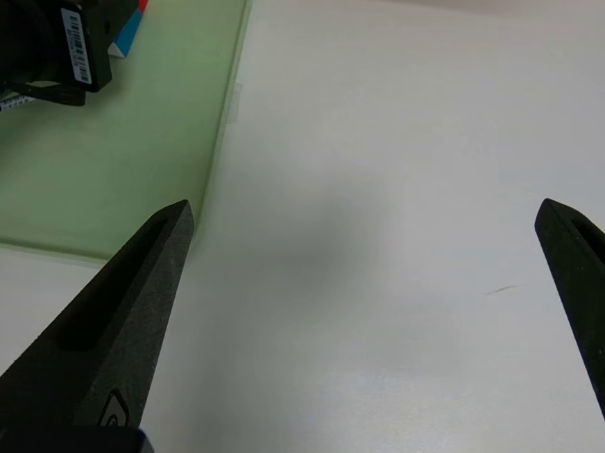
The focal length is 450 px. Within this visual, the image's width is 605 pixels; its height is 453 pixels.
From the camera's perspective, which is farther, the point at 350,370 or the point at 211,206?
the point at 211,206

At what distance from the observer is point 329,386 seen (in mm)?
278

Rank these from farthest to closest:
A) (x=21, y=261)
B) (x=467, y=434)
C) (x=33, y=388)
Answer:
(x=21, y=261)
(x=467, y=434)
(x=33, y=388)

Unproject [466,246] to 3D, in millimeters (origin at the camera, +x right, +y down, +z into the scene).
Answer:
(110, 14, 296)

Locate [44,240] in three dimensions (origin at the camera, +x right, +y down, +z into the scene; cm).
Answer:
(-16.9, 0.9, 30.2)

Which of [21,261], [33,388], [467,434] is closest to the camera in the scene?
[33,388]

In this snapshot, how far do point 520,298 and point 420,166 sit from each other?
0.111 meters

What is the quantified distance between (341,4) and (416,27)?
60mm

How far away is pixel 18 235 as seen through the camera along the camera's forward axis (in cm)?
30.4

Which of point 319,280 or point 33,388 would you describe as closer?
point 33,388

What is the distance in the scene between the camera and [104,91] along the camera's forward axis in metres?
0.325

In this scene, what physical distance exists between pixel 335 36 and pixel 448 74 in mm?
88

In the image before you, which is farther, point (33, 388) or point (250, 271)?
point (250, 271)

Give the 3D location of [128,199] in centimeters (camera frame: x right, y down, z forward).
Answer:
(-11.6, -1.8, 30.7)

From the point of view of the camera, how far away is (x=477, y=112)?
1.044 feet

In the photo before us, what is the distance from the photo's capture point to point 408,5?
340 millimetres

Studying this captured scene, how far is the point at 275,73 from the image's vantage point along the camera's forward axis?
32.8 centimetres

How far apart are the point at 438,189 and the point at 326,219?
0.262ft

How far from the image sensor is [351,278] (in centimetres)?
29.3

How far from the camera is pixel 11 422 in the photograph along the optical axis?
2.32 inches

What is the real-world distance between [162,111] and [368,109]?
145mm

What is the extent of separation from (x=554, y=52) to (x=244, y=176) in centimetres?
24.8

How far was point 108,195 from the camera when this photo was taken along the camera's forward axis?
30.8cm
